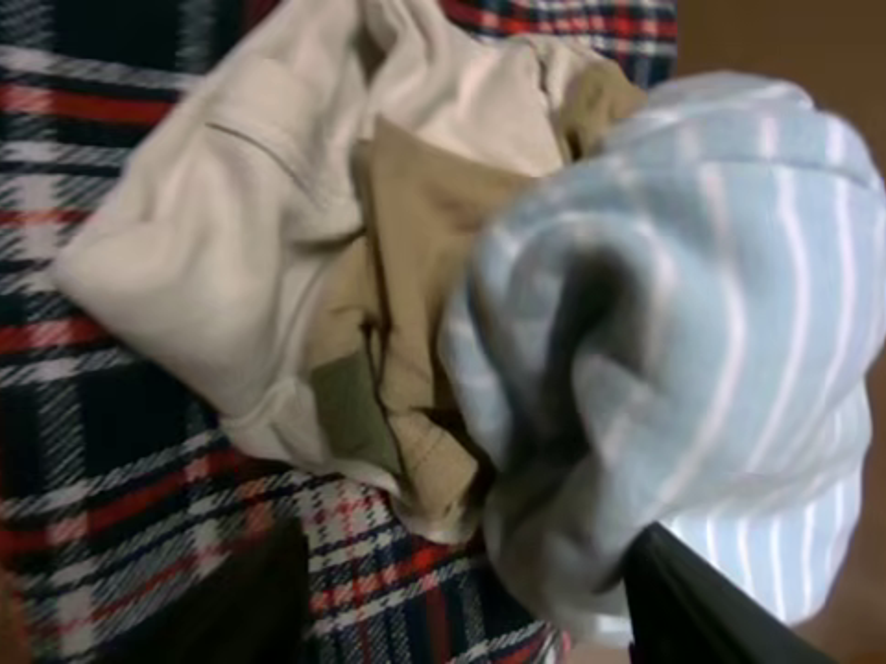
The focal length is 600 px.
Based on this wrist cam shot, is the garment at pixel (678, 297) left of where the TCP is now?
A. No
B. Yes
A
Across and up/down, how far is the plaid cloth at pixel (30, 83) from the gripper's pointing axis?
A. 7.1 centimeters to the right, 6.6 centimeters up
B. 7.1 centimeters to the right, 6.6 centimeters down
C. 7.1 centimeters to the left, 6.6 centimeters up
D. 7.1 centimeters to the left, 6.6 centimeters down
C
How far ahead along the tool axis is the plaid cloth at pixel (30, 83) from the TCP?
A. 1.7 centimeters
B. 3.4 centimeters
B
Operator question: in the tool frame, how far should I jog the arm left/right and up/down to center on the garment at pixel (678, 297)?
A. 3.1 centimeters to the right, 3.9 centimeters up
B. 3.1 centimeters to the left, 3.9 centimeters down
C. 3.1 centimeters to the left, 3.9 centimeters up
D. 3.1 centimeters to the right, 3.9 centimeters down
A
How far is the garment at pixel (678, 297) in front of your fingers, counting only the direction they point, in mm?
10 millimeters
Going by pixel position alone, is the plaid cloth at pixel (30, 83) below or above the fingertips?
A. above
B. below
A
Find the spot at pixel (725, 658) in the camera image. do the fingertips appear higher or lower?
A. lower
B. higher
B
